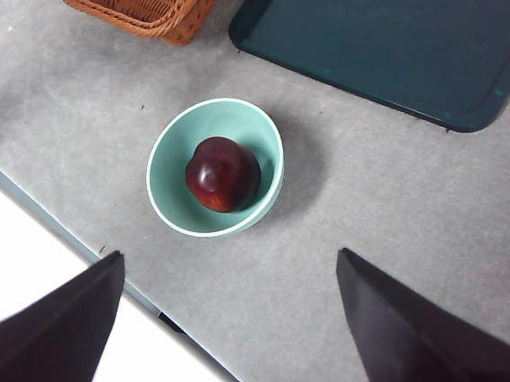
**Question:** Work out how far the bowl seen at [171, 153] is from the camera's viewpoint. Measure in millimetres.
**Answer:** The bowl seen at [171, 153] sits about 374 millimetres away.

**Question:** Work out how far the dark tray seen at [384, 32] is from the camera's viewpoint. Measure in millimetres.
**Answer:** The dark tray seen at [384, 32] sits about 370 millimetres away.

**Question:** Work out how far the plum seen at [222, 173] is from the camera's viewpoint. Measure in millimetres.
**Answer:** The plum seen at [222, 173] sits about 320 millimetres away.

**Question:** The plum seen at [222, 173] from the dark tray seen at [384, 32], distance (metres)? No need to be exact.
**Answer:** It comes to 0.20 metres.

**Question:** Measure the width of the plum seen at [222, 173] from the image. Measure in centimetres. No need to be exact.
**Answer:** Probably around 6 centimetres.

